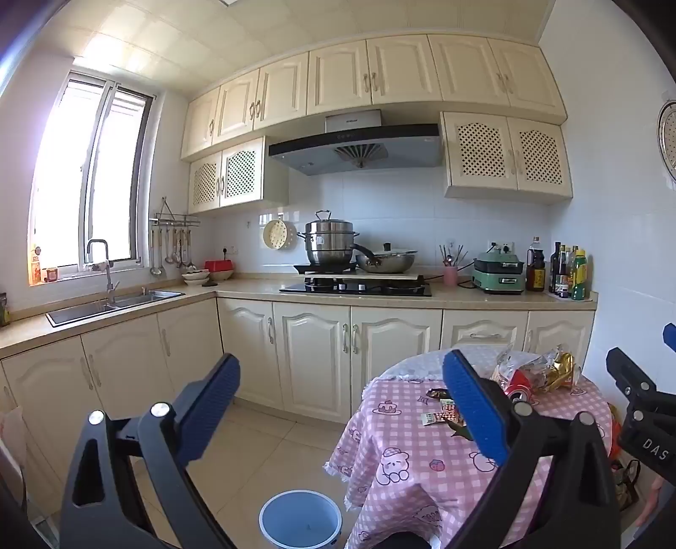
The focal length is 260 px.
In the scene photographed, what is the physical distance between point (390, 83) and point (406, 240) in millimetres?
962

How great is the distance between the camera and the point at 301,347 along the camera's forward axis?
1.28 meters

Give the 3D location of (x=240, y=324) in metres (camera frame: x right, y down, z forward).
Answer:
(-0.568, 0.235, 1.388)

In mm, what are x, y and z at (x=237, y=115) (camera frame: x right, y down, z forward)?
(-703, -1138, 1405)

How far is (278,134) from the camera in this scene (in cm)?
146.5

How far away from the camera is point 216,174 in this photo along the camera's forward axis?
5.383 feet

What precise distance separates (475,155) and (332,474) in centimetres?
149.8

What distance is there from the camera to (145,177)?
137.3 cm

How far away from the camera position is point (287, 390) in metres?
1.35

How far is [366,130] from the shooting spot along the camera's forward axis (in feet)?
3.63

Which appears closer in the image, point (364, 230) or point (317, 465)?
point (317, 465)

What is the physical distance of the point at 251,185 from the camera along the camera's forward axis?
1.55 m

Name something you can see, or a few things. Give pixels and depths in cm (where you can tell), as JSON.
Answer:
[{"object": "stove", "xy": [359, 287], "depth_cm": 124.8}, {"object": "table", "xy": [402, 456], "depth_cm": 32.3}, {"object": "can", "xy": [518, 387], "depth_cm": 37.9}, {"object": "sink", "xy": [110, 302]}]

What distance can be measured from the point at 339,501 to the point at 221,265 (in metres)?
1.78

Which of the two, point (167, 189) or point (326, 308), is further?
point (167, 189)

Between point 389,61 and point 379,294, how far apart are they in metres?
1.31

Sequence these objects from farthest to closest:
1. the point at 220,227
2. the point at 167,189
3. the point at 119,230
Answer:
the point at 220,227 → the point at 167,189 → the point at 119,230

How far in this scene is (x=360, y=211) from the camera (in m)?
1.67
